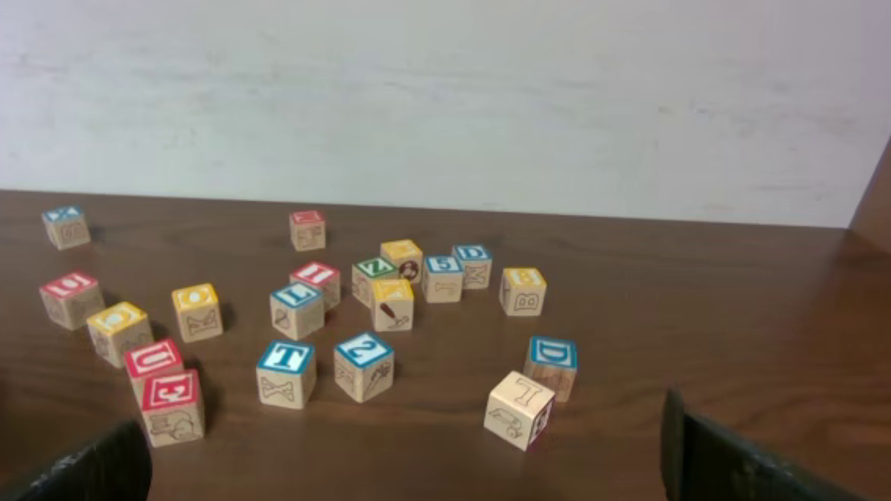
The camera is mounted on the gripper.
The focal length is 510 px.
Input: If a pan meant to centre the plain-sided block located at (73, 296) went the right way but far too far, which edge of the view would the plain-sided block located at (73, 296) drift toward, left or right?
Output: right
Input: If the image were displayed upside down on a monitor, which of the plain-sided block located at (73, 296) or the pale wooden cube located at (520, 401) would a viewer see further down the screen?
Output: the plain-sided block
Input: Which direction, as seen by the camera, would carry the plain-sided block located at (73, 296) away from the pale block located at (286, 368) rather than toward it: right or left?
Output: left
Input: If a robot sorting these two by position mixed up its rule and ordered them left-to-right instead of right-to-left, which comes first, the pale block located at (286, 368) or the pale wooden cube located at (520, 401)?
Output: the pale block
Input: If the robot must leave behind whichever item appears nearer the top of the photo, which of the pale wooden cube located at (520, 401) or the plain-sided block located at (73, 296) does it take?
Output: the pale wooden cube
